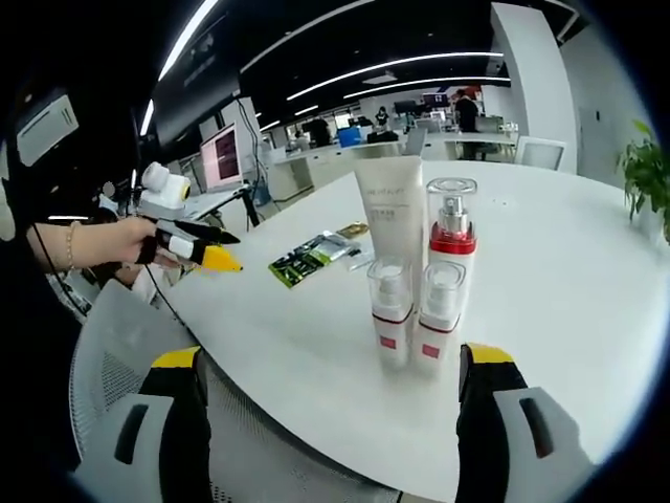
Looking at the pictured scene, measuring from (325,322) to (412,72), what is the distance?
6.22 metres

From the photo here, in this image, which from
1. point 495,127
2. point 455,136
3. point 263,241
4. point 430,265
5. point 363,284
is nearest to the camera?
point 430,265

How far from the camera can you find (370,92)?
4.55m

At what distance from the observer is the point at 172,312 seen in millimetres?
385

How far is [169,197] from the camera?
0.772ft

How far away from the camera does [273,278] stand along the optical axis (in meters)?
0.41

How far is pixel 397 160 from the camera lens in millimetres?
153

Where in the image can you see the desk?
(586, 272)

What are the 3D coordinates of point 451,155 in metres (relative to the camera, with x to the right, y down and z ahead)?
(1.394, -1.124, 2.125)

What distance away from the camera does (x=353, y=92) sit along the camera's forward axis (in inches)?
180.00

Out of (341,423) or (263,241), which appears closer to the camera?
(341,423)

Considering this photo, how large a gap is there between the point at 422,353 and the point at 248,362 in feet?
0.69

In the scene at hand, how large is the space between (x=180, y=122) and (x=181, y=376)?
94.8cm

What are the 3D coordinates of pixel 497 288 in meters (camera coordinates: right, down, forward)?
(0.228, 0.050, 0.239)

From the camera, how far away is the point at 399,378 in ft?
0.62

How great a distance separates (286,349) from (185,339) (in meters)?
0.20

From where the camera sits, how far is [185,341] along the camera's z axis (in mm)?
297

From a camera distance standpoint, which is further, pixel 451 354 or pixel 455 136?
pixel 455 136
